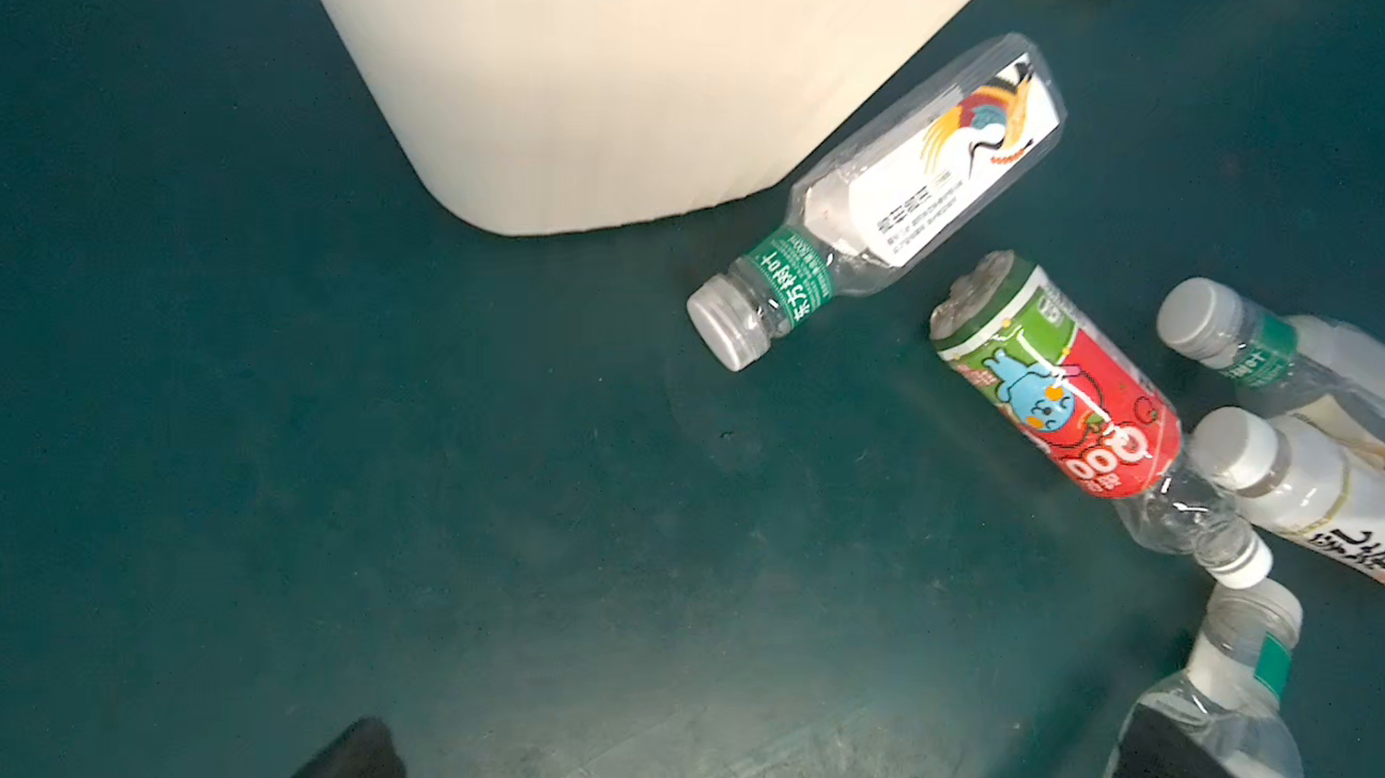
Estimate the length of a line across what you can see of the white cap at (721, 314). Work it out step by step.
True size ≈ 3.9 cm
Edges: (700, 287), (756, 358)
Size in the image = √((756 - 700)² + (358 - 287)²) = 90 px
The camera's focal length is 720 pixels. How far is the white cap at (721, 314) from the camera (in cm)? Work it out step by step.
Depth = focal length · true size / size in the image = 720 · 3.9 / 90 = 31.2 cm
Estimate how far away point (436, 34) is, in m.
0.160
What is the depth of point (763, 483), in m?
0.346
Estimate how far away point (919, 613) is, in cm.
35.7
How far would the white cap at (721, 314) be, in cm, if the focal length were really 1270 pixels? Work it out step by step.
Depth = focal length · true size / size in the image = 1270 · 3.9 / 90 = 55.0 cm
